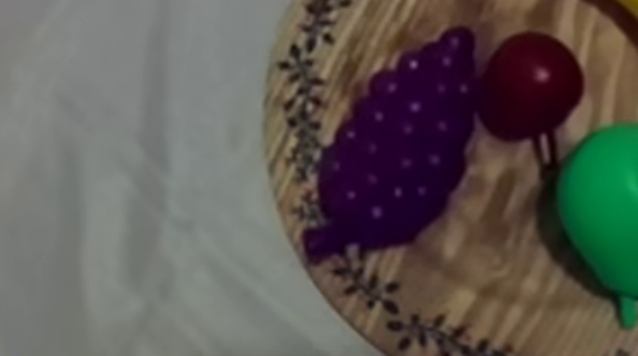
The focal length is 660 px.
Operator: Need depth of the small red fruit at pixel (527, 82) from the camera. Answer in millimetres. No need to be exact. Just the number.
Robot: 311
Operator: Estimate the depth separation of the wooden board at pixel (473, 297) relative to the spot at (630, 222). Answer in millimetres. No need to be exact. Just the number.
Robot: 67
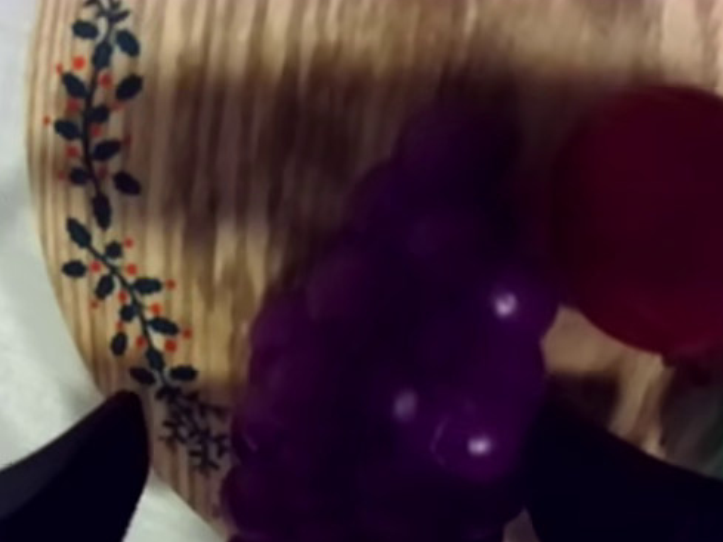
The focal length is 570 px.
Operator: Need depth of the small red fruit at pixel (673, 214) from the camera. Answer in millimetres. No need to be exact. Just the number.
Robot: 87
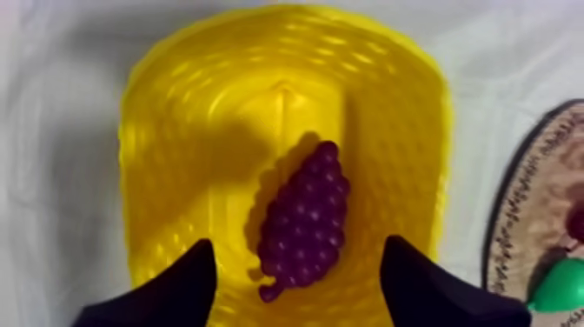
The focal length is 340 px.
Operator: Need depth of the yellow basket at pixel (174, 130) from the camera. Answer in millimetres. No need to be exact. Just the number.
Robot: 216
